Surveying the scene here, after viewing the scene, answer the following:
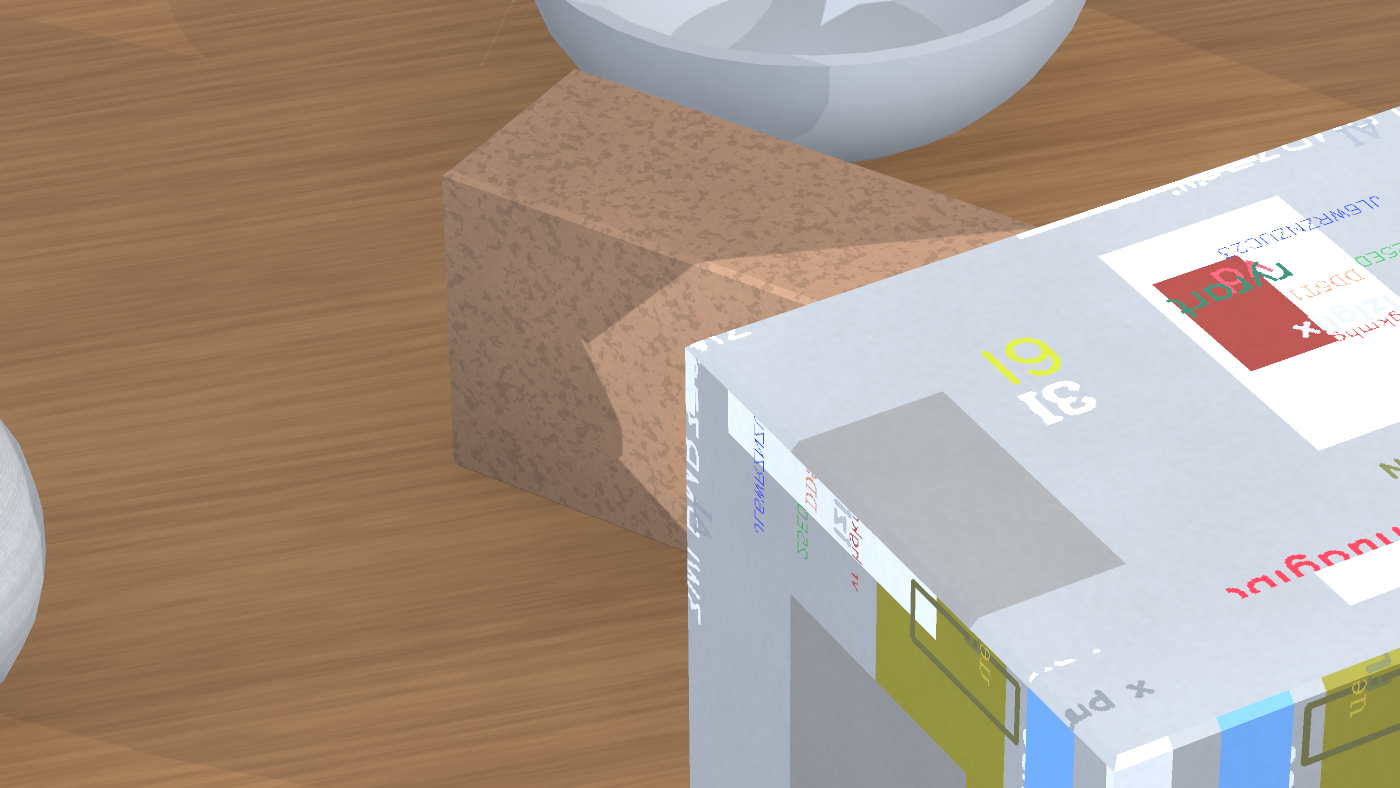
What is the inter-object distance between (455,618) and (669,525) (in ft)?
0.11

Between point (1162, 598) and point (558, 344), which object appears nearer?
point (1162, 598)

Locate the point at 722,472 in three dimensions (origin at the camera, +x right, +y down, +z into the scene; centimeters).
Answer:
(0.2, 0.7, 49.2)

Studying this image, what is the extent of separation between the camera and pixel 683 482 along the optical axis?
802mm

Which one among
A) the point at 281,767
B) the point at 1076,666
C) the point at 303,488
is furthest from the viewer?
the point at 303,488

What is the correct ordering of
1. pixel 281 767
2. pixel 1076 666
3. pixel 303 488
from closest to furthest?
pixel 1076 666
pixel 281 767
pixel 303 488

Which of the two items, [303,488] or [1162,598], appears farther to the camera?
[303,488]

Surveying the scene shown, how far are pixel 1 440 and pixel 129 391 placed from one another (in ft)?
0.28

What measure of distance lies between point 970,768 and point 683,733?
0.31 m

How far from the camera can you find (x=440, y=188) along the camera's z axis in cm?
88.4

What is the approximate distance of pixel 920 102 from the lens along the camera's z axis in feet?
2.82

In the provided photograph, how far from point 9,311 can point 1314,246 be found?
388 mm

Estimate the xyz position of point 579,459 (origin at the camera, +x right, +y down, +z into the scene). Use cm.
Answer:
(-1.7, 0.9, 81.1)

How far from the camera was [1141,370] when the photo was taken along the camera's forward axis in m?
0.49

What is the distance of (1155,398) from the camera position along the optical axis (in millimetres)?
484

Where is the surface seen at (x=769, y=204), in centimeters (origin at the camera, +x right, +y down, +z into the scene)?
(0.9, -2.5, 79.0)

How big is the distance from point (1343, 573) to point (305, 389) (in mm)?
393

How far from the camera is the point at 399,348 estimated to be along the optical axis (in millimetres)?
850

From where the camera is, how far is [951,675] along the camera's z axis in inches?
18.32

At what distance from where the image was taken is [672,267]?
0.78 m

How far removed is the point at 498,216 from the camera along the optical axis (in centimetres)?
79.6

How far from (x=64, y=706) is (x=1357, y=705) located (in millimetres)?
354

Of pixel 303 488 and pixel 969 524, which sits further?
pixel 303 488
